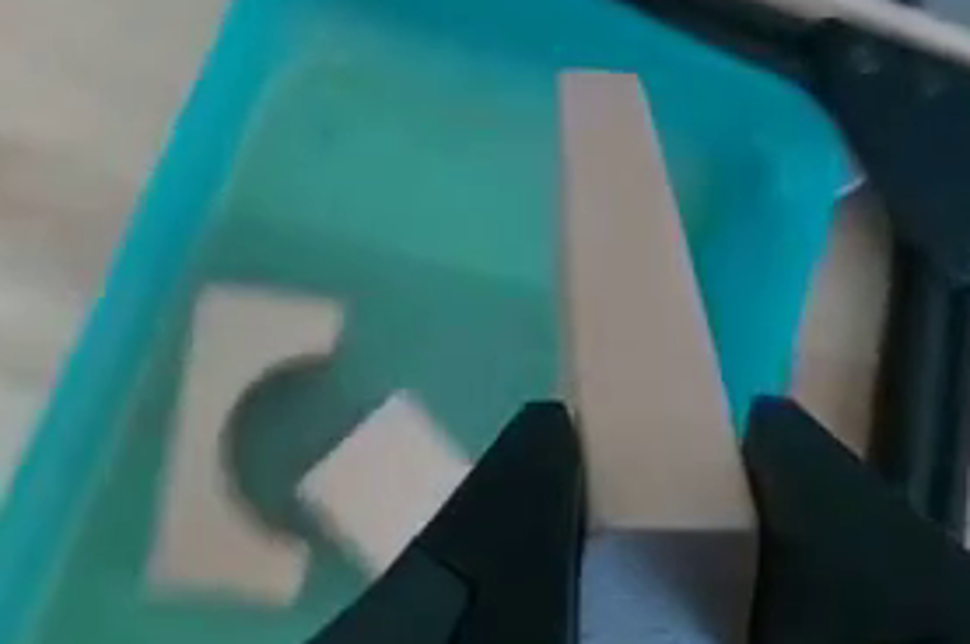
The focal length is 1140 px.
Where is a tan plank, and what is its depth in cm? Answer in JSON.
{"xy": [639, 341], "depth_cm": 10.9}
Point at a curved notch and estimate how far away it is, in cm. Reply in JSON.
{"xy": [243, 467], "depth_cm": 25.7}
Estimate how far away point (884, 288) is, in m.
0.311
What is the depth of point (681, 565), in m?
0.085
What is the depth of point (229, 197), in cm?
27.1
